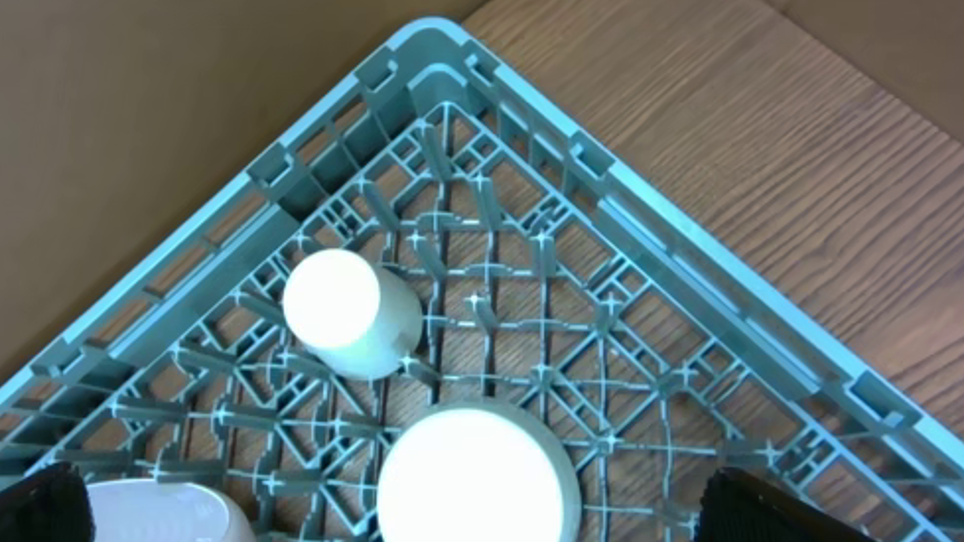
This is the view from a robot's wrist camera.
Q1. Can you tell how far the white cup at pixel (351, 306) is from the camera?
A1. roughly 357 mm

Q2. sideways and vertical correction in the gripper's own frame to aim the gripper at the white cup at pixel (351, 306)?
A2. 24 mm to the left / 98 mm down

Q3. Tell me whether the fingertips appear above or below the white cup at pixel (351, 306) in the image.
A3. below

